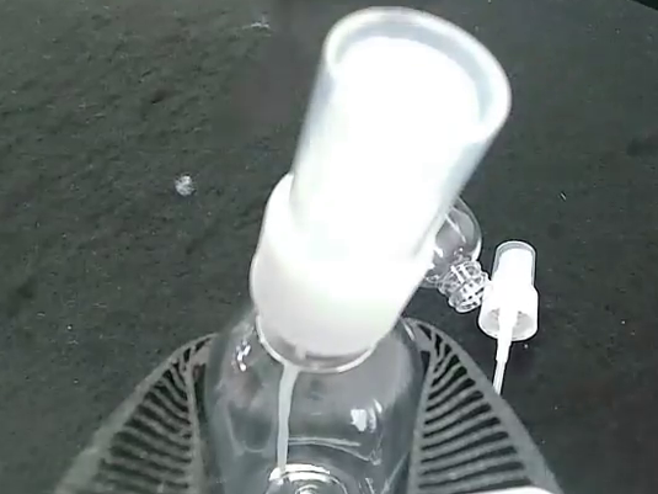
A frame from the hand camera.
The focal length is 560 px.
Query: what depth is the spot at [241, 58] at
Result: About 34.1 centimeters
Query: Which has the larger depth value, the spot at [544, 35] or the spot at [572, 276]?
Result: The spot at [544, 35]
Query: Can you see whether the spot at [87, 344] or the spot at [276, 49] is farther from the camera?
Result: The spot at [276, 49]
Query: i need the depth for the spot at [17, 370]
Result: About 23.5 centimeters
Query: Please tell me the depth of the spot at [565, 226] as seen from the camera.
Result: About 26.1 centimeters
